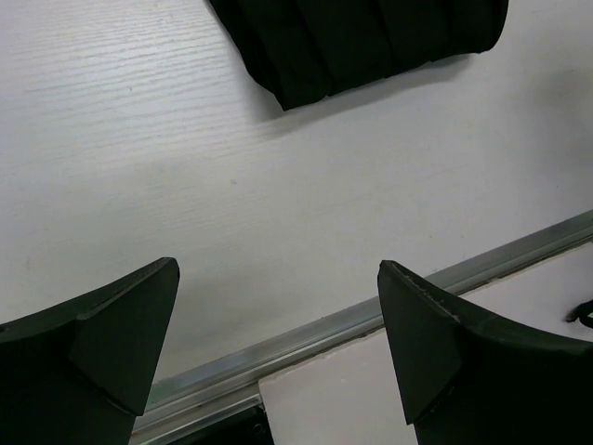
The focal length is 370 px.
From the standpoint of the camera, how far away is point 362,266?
12.79 inches

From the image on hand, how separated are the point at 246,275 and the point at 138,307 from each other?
0.585ft

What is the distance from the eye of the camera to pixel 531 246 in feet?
1.29

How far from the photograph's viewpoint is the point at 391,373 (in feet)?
1.14

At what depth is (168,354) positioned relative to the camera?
27.7 centimetres

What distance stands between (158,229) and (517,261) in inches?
14.22

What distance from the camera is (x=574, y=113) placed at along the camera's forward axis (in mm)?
389

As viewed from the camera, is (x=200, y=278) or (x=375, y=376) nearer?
(x=200, y=278)

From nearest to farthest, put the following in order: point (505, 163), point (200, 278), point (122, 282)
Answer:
1. point (122, 282)
2. point (200, 278)
3. point (505, 163)

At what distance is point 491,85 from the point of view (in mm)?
346

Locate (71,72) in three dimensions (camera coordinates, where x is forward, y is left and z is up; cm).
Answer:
(22.8, 14.4, 9.5)

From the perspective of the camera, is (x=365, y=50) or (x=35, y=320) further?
(x=365, y=50)

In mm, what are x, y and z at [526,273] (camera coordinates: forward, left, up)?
(394, -248, -55)

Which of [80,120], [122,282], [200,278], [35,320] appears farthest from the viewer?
[200,278]

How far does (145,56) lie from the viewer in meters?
0.24

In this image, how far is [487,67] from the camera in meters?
0.34

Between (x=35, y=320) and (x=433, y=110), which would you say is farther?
(x=433, y=110)

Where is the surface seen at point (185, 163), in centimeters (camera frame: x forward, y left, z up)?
(26.1, 8.0, 4.3)

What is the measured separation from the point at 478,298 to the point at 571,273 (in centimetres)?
13.7

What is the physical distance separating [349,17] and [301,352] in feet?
0.87

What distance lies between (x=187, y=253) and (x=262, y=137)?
0.10 metres

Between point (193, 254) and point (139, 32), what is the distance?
15.5cm

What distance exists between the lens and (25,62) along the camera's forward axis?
219 millimetres
